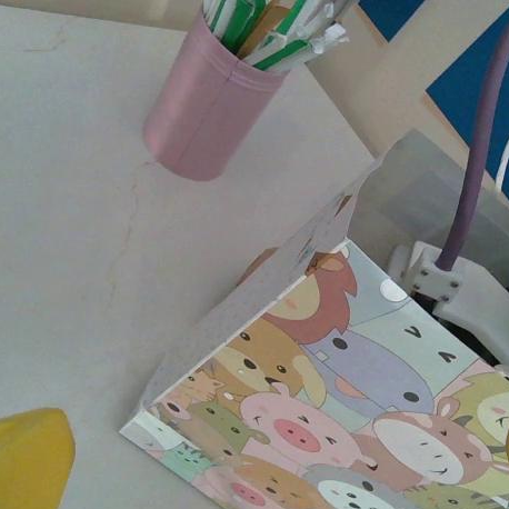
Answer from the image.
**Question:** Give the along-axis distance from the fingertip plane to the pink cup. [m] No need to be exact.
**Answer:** 0.38

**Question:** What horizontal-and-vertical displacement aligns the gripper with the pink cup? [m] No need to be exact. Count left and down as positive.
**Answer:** 0.07, -0.03

